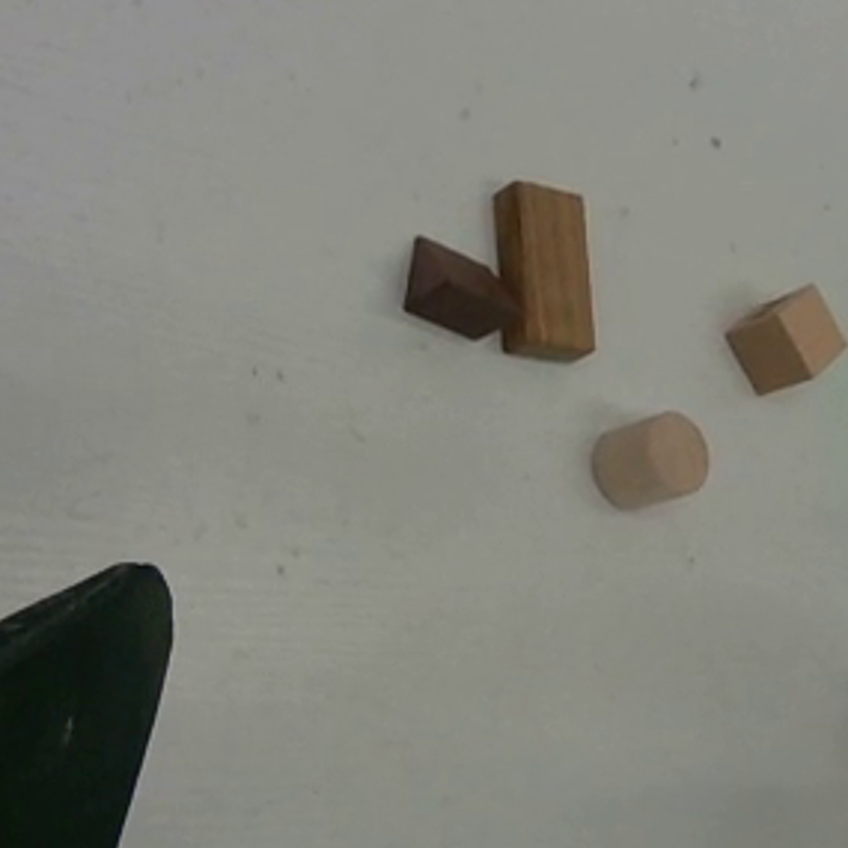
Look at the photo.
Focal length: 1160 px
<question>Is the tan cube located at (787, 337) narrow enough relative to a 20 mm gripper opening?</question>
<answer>No</answer>
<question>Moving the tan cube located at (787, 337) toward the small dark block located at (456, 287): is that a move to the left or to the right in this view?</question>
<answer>Left</answer>
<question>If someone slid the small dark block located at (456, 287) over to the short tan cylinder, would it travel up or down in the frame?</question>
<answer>Down</answer>
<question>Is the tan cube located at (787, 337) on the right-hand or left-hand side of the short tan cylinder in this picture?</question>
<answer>Right</answer>
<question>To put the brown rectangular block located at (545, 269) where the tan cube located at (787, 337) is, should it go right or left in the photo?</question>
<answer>Right</answer>
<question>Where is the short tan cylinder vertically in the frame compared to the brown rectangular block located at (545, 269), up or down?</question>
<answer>Down</answer>
